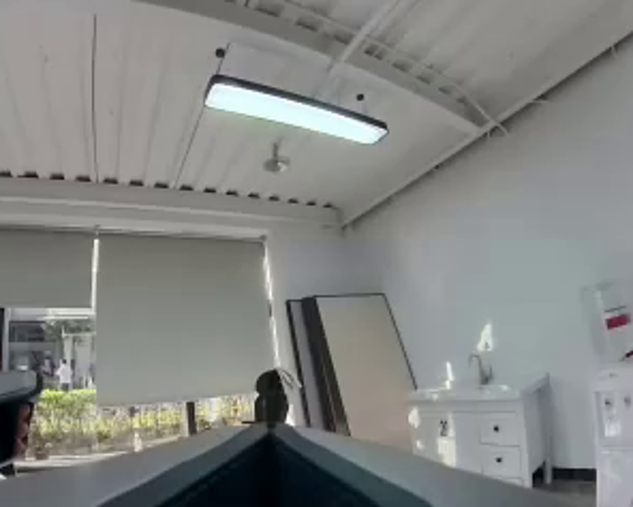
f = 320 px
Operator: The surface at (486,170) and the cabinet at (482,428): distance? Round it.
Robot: The estimated distance from the cabinet at (482,428) to the surface at (486,170) is 2.1 m.
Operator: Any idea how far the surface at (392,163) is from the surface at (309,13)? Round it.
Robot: Between the surface at (392,163) and the surface at (309,13), the distance is 1.9 m.
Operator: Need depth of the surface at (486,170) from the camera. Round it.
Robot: The surface at (486,170) is at a depth of 2.7 m.
